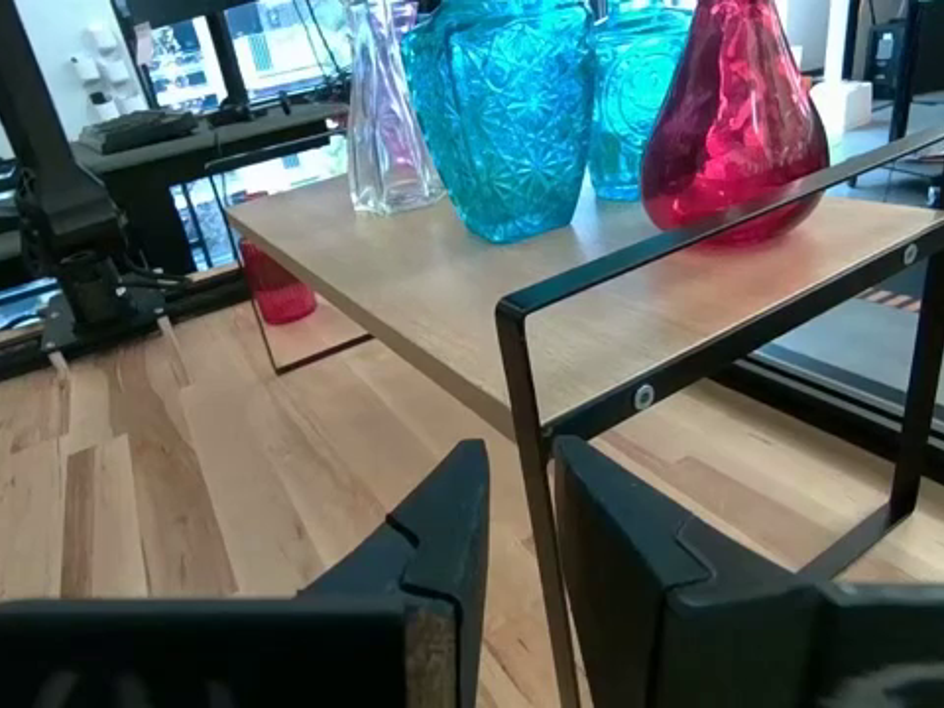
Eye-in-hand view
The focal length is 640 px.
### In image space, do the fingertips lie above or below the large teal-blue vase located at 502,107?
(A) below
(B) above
A

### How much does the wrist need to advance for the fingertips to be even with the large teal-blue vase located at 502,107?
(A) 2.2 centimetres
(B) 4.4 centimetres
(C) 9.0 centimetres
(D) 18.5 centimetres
D

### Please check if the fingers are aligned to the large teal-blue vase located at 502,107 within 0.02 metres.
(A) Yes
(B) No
B

